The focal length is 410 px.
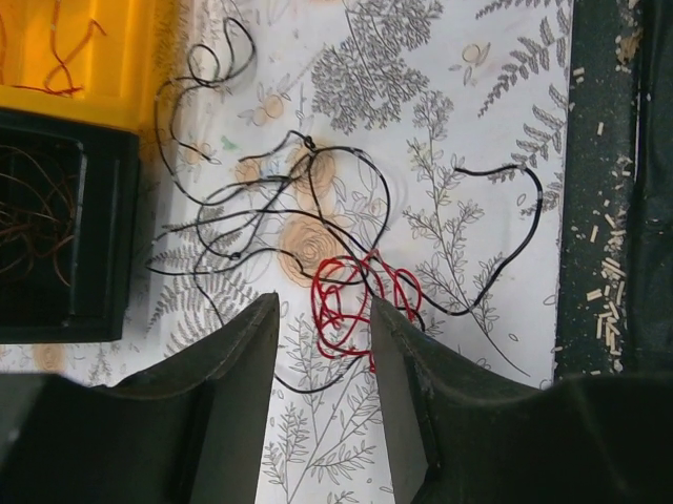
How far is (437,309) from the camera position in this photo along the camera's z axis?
18.6 cm

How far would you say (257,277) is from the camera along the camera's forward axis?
0.746 ft

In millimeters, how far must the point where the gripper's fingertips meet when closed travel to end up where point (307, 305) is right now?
66

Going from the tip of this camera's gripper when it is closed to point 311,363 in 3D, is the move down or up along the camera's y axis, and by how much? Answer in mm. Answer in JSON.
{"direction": "down", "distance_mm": 38}

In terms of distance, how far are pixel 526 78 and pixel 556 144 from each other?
0.031 meters

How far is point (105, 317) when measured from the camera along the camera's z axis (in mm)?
231

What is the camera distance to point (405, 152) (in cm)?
19.2

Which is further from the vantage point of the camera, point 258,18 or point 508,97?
point 258,18

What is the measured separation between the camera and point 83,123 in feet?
0.709

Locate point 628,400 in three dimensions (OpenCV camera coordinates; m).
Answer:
(0.024, 0.012, 0.033)

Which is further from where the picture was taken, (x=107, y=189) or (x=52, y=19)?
(x=52, y=19)

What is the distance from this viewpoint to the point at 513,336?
6.81 inches

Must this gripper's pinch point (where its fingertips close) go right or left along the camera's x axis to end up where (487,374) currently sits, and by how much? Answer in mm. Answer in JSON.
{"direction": "right", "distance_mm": 32}

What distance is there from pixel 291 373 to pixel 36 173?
25.1 centimetres

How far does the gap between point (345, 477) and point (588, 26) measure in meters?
0.236

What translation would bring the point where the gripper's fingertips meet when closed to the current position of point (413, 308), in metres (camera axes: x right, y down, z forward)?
(0.041, 0.006, 0.041)

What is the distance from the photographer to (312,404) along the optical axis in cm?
21.4

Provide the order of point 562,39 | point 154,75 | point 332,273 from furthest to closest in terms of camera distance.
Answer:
point 154,75, point 332,273, point 562,39

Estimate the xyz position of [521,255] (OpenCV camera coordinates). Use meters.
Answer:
(0.080, 0.000, 0.171)

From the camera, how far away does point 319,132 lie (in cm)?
21.1

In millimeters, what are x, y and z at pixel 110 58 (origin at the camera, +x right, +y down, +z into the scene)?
(-116, -106, 218)

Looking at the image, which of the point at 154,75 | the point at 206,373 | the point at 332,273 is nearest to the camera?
the point at 206,373

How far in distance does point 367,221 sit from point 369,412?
0.093 m

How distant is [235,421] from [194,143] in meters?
0.204

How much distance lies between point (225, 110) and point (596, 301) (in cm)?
21.1

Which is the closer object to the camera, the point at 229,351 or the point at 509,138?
the point at 229,351

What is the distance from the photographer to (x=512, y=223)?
0.566ft
